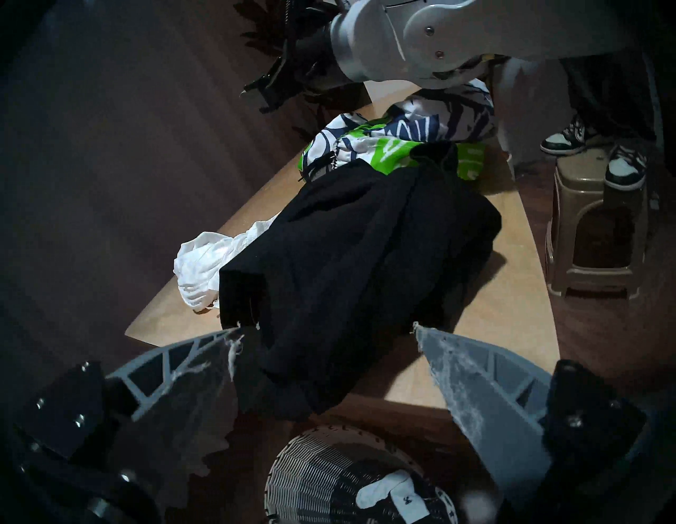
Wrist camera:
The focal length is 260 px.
So how far is the surface at x=523, y=46 from the surface at x=120, y=338 (mm)? Digits only.
1184
Report the depth value at the surface at x=153, y=62. I need it in mm. Digits only.
925
Is the surface at x=376, y=276 nearer to the camera than the surface at x=579, y=252, or the other way round?
surface at x=376, y=276
Tell me the distance from the camera to the surface at x=120, y=338. I need it in mm. Digits only.
797
